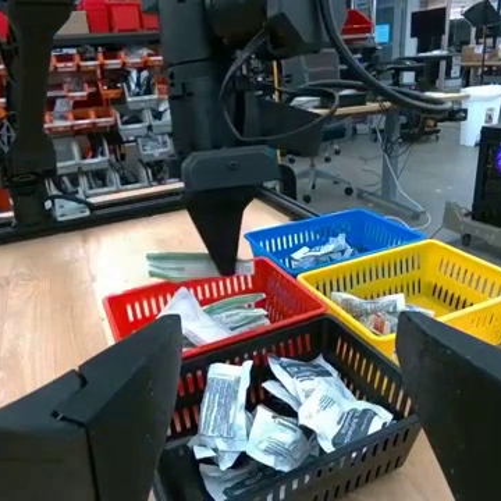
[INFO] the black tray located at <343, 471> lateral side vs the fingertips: Right.
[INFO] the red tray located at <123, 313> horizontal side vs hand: Left.
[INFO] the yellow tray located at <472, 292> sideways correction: Right: 18.6 cm.
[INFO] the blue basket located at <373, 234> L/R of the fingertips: Right.
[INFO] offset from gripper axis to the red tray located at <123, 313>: Left: 11.2 cm, then down: 12.4 cm.
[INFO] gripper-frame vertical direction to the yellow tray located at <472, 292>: Down.
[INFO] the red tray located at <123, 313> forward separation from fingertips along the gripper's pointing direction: 24.1 cm.
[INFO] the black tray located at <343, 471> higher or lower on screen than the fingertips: Lower.
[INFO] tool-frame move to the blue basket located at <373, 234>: Right: 13.4 cm, then down: 10.0 cm, then forward: 38.4 cm.
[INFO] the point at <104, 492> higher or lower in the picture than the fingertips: Lower.
